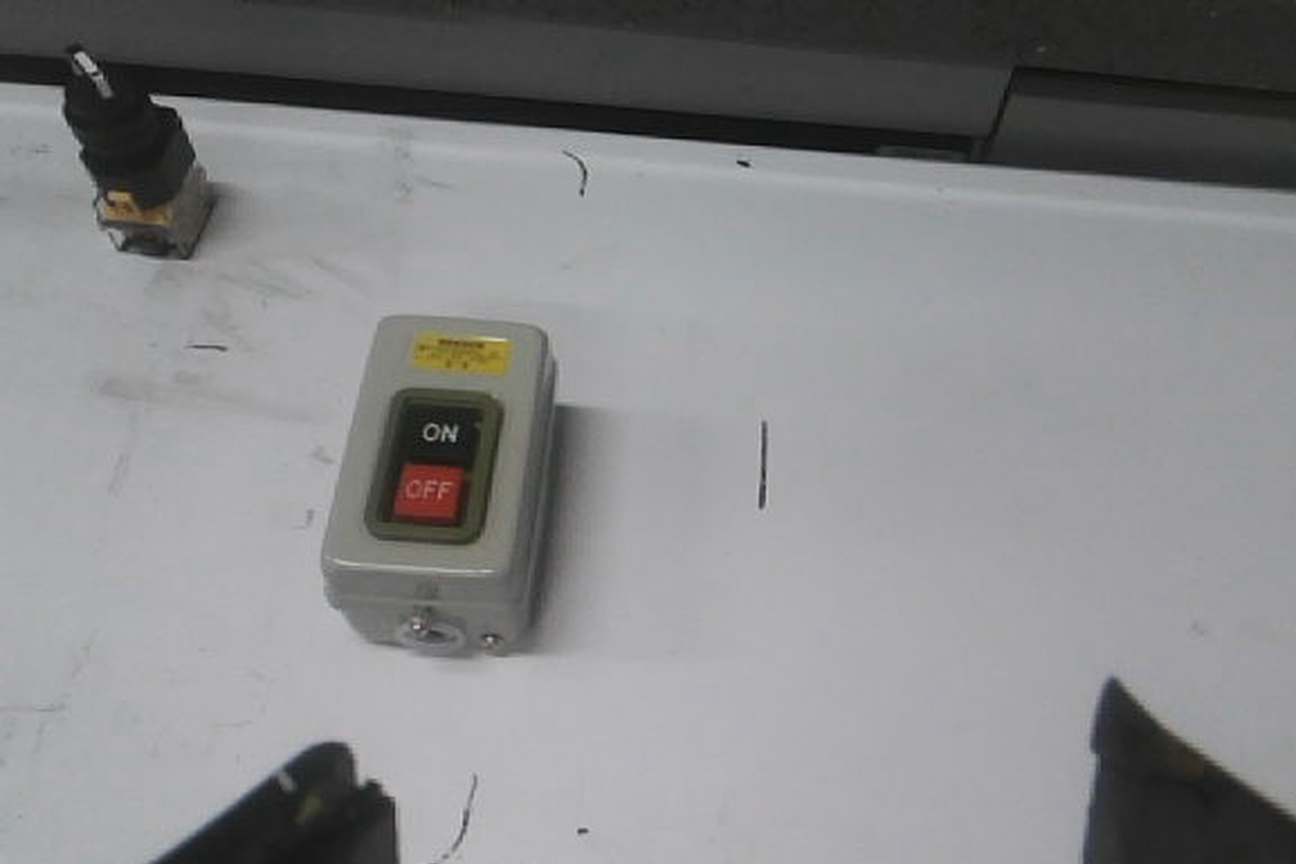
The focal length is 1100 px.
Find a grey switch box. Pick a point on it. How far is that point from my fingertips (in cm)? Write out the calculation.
Where the fingertips would meet: at (740, 815), depth ≈ 11.7 cm
Grey switch box: at (441, 492), depth ≈ 32.0 cm
Forward = object depth - fingertip depth = 32.0 - 11.7 = 20.3 cm
Right of the fingertips ≈ -8.1 cm
Down from the fingertips ≈ -3.8 cm
Straight-line distance = sqrt(forward^2 + right^2 + down^2) = sqrt(20.3^2 + (-8.1)^2 + (-3.8)^2) = 22.2 cm
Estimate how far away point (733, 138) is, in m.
0.492
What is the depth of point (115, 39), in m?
0.463
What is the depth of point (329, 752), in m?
0.108
